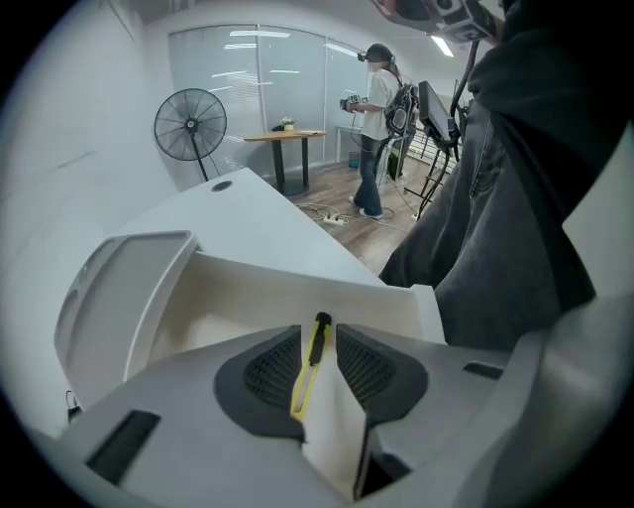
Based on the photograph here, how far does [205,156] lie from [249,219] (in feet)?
6.277

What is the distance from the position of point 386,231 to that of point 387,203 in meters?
0.596

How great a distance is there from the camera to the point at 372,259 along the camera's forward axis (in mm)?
1195

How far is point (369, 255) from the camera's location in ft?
4.016

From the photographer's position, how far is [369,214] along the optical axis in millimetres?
1554

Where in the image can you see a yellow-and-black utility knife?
(310, 360)

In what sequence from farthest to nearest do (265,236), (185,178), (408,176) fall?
(408,176)
(185,178)
(265,236)

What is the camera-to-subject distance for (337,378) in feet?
0.368

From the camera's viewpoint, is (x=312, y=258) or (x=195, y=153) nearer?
(x=312, y=258)

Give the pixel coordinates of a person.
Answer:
(382, 128)

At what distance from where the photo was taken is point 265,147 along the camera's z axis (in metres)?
1.949

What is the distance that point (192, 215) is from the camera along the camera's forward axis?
0.942ft

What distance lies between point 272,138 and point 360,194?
1072 millimetres

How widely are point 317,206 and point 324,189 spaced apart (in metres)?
0.498

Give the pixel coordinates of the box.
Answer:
(249, 298)

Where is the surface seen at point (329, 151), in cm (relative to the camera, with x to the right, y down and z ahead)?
(22.8, -203.3, 264.6)

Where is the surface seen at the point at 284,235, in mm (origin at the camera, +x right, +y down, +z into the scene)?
(-55, -29, 243)

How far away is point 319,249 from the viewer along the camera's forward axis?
22.3 centimetres

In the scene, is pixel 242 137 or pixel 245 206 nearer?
pixel 245 206

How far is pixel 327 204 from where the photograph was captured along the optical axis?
1.731 m
